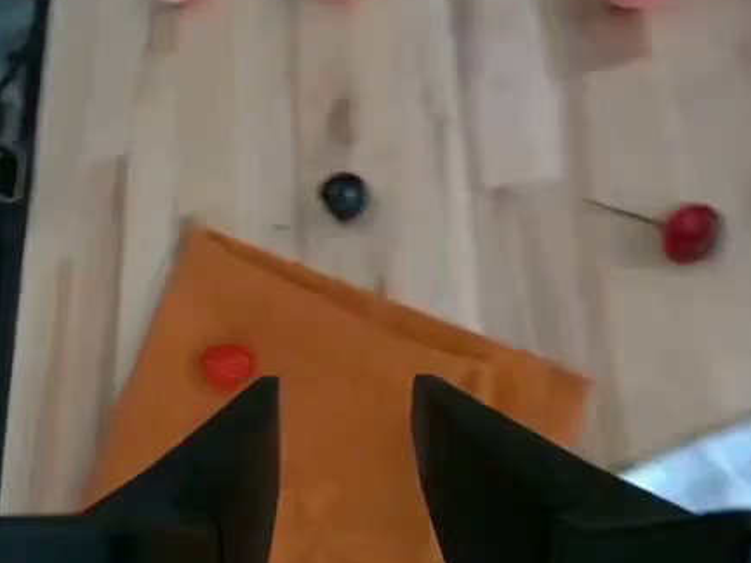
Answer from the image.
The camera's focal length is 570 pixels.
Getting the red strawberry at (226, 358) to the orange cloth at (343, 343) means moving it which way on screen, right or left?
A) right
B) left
A
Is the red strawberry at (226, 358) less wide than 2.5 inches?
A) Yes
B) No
A
